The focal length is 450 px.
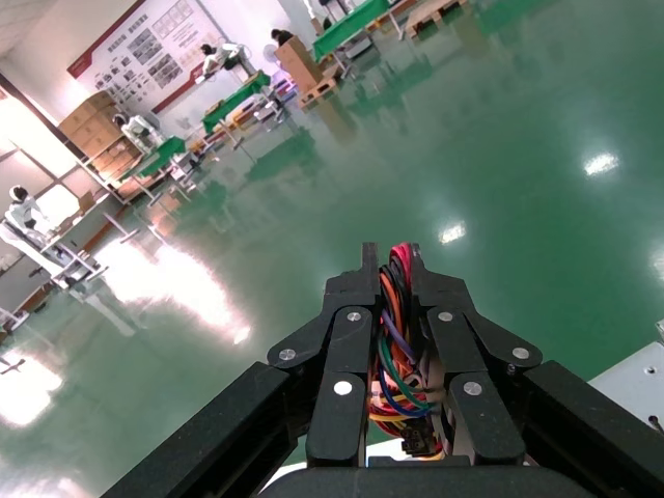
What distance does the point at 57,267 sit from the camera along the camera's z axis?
6.219 meters

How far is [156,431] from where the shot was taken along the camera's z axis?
232.6cm

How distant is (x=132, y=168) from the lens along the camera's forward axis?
7465 mm

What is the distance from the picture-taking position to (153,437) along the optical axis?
2299 millimetres
